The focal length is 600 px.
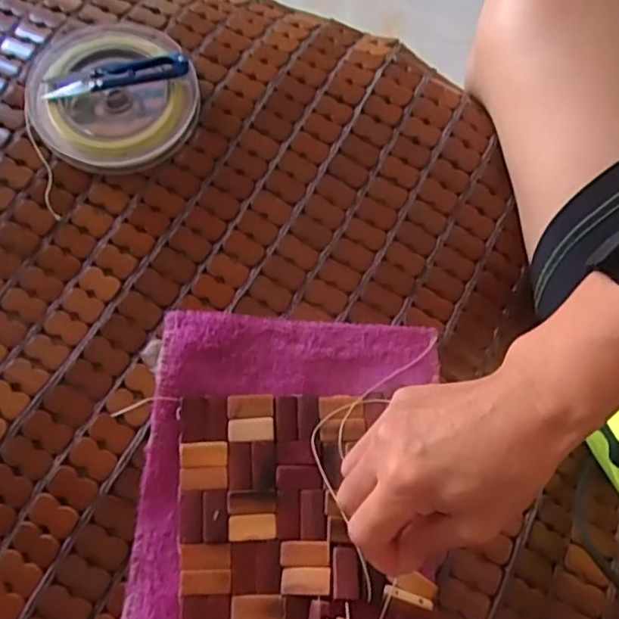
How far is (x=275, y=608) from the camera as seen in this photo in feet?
1.080

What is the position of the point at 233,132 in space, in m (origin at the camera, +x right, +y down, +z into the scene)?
(-0.055, -0.128, 0.432)

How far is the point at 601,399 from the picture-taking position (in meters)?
0.265

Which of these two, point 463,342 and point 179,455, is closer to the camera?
point 179,455

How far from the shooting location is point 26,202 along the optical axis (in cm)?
40.7

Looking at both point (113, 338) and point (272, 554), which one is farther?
point (113, 338)

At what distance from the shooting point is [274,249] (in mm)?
411

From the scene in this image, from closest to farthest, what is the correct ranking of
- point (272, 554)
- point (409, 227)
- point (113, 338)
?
point (272, 554), point (113, 338), point (409, 227)

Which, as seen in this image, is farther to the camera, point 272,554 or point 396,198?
point 396,198

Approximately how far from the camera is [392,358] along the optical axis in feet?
1.269

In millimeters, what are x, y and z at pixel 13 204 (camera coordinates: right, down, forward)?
(-201, -71, 406)

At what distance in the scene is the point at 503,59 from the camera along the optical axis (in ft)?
1.314

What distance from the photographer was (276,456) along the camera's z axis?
36.0cm

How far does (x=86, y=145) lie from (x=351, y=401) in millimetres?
247

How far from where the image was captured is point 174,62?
1.374ft

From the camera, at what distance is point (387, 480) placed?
0.275 m

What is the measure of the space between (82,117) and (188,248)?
139 millimetres

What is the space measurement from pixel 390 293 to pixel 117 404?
0.629 feet

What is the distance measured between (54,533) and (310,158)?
292 mm

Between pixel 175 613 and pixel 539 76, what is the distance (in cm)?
38.7

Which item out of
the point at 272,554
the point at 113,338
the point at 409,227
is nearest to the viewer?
the point at 272,554

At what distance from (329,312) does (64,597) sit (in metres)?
0.228

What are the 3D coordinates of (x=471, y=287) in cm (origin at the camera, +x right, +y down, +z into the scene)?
(11.5, -1.6, 42.3)
